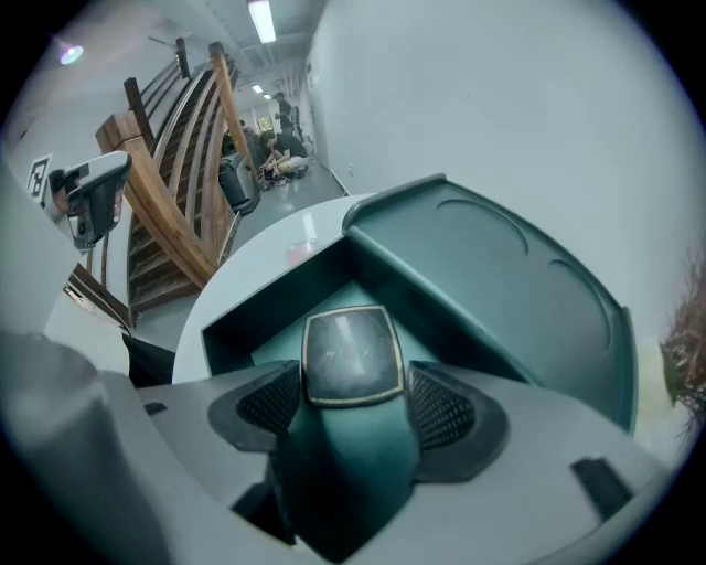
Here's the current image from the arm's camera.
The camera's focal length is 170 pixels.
**Question:** The bottle located at (351, 371) — depth?
**Answer:** Around 0.096 meters

**Question:** Depth-wise, which is further back, the box tray located at (259, 330) or point (306, 177)?
**Answer:** Point (306, 177)

**Question:** Is point (243, 327) or point (349, 203) the nearer one?
**Answer:** Point (243, 327)

**Question:** Report the depth value at point (500, 259).
**Answer:** Around 0.086 meters

**Question:** Which has the larger distance to the camera, point (305, 147) or point (204, 240)?
**Answer:** Point (305, 147)

**Question:** How far away does point (378, 415) sit from the point where this was shot?
**Answer:** Around 0.090 meters

